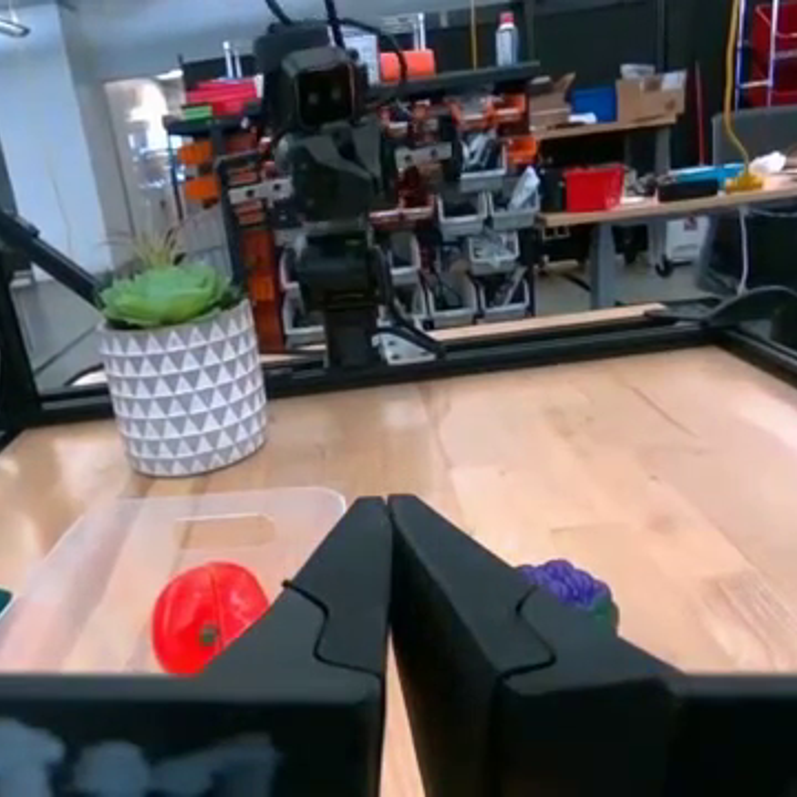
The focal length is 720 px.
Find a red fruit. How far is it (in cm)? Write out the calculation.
Position in the image: (213, 601)
Edge pixels: (155, 652), (246, 571)
Size in pixels = sqrt((246 - 155)^2 + (652 - 571)^2) = 122 px
Physical size ≈ 5.4 cm
Distance = focal length * physical size / size in pixels = 720 * 5.4 / 122 = 31.9 cm
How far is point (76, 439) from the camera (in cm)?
71.5
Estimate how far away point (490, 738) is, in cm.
6.0
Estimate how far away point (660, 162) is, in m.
3.595
